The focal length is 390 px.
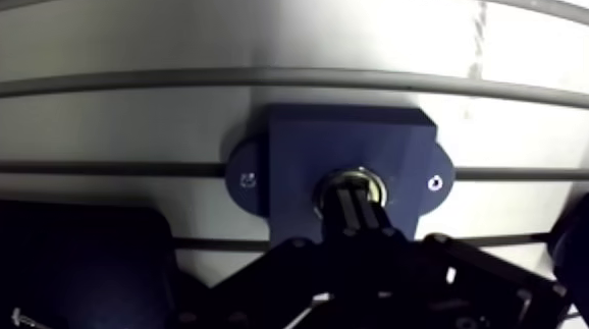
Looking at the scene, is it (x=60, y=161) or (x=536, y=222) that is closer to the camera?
(x=60, y=161)

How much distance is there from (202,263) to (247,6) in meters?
0.152

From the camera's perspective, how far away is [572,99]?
19.0 cm

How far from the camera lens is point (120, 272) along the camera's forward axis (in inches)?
8.68

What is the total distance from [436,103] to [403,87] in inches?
0.75

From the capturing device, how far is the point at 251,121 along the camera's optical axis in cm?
18.9

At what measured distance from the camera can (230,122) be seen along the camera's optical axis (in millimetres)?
188

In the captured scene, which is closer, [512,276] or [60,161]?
[512,276]

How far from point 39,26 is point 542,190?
12.04 inches

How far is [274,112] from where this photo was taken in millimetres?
173

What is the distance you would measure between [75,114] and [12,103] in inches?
1.76

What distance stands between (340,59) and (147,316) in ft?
0.677

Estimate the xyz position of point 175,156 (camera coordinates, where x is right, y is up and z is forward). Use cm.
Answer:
(-6.1, 0.4, 19.5)

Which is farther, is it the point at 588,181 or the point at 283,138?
the point at 588,181

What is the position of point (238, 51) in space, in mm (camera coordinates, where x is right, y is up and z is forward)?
(-25, 52, 172)

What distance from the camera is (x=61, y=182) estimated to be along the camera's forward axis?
0.203 metres

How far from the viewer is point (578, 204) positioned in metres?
0.219

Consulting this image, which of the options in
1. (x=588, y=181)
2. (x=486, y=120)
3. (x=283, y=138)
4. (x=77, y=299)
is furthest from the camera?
(x=77, y=299)

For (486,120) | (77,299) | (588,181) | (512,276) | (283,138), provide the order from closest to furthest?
(512,276), (283,138), (486,120), (588,181), (77,299)

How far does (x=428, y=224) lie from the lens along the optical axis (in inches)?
8.59

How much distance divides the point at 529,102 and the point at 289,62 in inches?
5.23

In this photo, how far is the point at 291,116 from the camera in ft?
0.549

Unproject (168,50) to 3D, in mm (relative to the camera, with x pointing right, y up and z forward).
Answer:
(-58, 53, 170)
